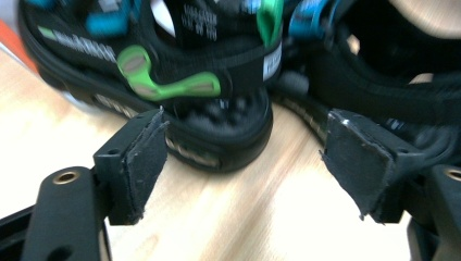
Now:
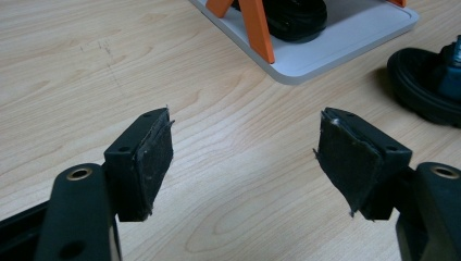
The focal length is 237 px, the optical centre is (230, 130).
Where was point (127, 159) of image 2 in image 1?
on the gripper
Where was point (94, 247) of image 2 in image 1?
on the gripper
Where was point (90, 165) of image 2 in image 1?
on the gripper
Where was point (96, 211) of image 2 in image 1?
on the gripper
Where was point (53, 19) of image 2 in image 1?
out of view
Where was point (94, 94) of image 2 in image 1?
out of view
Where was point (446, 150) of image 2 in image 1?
[308, 145]
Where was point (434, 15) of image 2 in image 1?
out of view
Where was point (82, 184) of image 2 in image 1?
on the gripper
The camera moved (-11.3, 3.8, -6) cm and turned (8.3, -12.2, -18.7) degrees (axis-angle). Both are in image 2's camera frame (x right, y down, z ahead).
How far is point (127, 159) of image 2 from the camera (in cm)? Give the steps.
Match in image 1: it moves with the camera, so can't triangulate
Depth ≈ 7.0 cm
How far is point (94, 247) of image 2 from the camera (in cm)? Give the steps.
Match in image 1: it moves with the camera, so can't triangulate
Depth ≈ 4.8 cm
